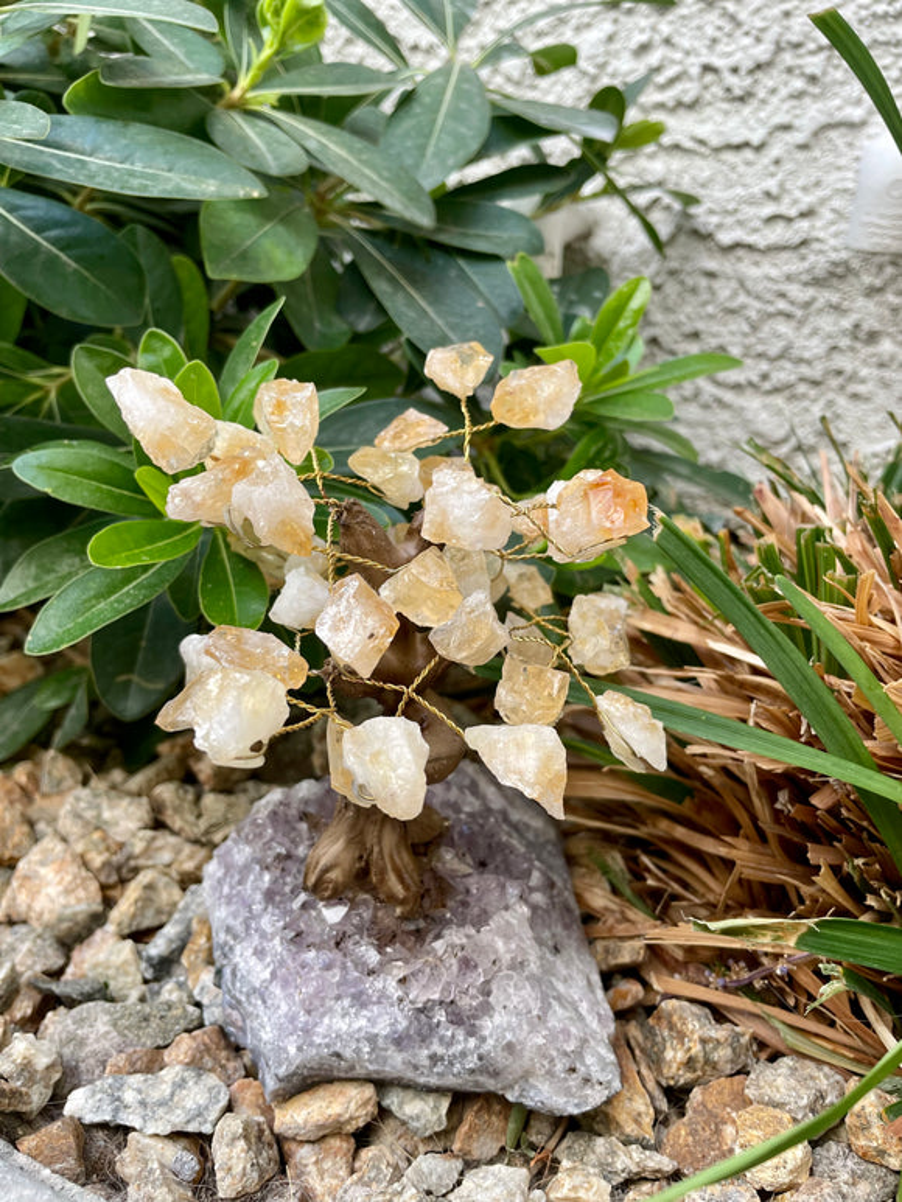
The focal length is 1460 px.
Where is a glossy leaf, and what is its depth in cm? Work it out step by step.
Pixel: (360, 165)
Opposite edges: (271, 109), (434, 215)
Size in the image = sqrt((434 - 271)^2 + (215 - 109)^2) = 194 px
Real size ≈ 5.8 cm
Depth = focal length * real size / size in the image = 1460 * 5.8 / 194 = 43.6 cm
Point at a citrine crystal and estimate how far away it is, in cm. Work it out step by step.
Pixel: (162, 419)
Opposite edges: (117, 372), (201, 459)
Size in the image = sqrt((201 - 117)^2 + (459 - 372)^2) = 121 px
Real size ≈ 2.7 cm
Depth = focal length * real size / size in the image = 1460 * 2.7 / 121 = 32.6 cm
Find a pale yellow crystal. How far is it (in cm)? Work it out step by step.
Pixel: (229, 714)
Opposite edges: (160, 712), (286, 716)
Size in the image = sqrt((286 - 160)^2 + (716 - 712)^2) = 126 px
Real size ≈ 2.8 cm
Depth = focal length * real size / size in the image = 1460 * 2.8 / 126 = 32.4 cm
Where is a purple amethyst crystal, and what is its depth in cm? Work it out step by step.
Pixel: (417, 969)
Opposite edges: (212, 913), (604, 1000)
Size in the image = sqrt((604 - 212)^2 + (1000 - 913)^2) = 402 px
Real size ≈ 10.1 cm
Depth = focal length * real size / size in the image = 1460 * 10.1 / 402 = 36.7 cm
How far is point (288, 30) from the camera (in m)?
0.421
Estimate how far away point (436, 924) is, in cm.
37.5
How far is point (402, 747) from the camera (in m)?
0.320
